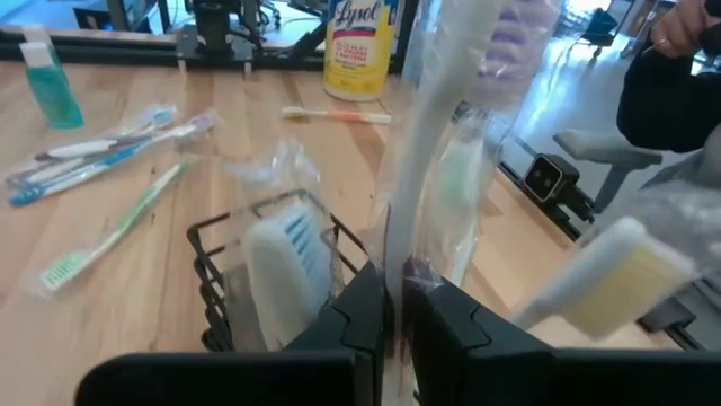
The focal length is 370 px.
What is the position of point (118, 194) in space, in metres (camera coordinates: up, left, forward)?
(0.011, 0.236, 0.350)

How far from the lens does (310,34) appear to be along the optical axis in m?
0.661

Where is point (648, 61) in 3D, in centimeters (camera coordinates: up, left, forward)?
(24.2, -47.8, 60.3)

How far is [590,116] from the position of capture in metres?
3.137

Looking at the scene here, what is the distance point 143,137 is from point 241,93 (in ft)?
0.622

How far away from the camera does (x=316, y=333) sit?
6.4cm

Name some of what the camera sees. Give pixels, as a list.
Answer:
- wrapped toothbrush (434, 147)

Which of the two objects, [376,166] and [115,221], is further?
[376,166]

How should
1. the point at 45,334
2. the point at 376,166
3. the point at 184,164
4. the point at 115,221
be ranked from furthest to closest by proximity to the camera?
the point at 376,166 > the point at 184,164 > the point at 115,221 > the point at 45,334

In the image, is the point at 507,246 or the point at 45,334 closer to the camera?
the point at 45,334

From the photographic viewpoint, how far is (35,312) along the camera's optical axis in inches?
9.69

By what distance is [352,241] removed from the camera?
1.125 ft

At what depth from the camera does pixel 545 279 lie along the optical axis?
340 millimetres

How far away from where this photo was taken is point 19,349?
8.94 inches

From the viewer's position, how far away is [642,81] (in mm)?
646

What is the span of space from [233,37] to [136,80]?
19.4 centimetres

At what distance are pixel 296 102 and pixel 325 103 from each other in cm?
4.4
